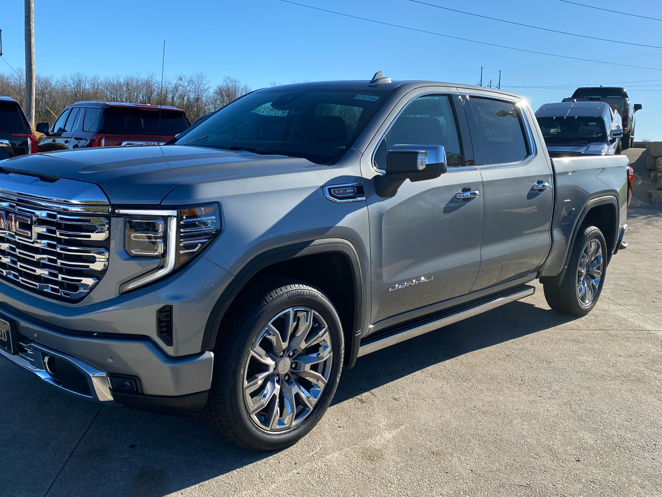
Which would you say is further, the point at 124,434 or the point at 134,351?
the point at 124,434

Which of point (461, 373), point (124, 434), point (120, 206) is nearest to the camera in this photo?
point (120, 206)

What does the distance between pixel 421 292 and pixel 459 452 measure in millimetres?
1003

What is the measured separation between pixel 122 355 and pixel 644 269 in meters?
7.61

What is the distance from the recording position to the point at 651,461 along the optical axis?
3.48 m

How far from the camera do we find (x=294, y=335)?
333cm

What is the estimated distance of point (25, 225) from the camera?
3042 millimetres

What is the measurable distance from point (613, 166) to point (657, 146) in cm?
1180

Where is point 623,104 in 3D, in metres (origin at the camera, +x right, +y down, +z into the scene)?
(9.60, -4.74, 20.94)

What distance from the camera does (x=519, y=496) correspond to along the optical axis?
3.07 m

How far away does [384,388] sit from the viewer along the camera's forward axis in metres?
4.24

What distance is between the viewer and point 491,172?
4504mm

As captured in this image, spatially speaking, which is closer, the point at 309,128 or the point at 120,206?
the point at 120,206

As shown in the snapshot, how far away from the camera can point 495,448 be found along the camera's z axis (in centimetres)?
353

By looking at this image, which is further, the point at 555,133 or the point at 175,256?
the point at 555,133

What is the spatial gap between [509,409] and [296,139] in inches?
84.9

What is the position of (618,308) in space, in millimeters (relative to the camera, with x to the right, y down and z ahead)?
(2897, 599, 6503)

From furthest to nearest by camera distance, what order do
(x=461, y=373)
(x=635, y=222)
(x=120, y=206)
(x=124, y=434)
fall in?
(x=635, y=222) → (x=461, y=373) → (x=124, y=434) → (x=120, y=206)

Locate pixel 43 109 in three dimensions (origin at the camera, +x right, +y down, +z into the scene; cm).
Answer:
(-1846, -890, 3993)

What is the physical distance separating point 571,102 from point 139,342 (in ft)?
48.4

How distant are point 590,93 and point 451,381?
20.2 m

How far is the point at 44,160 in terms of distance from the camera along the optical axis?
10.7 ft

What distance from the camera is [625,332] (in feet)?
18.7
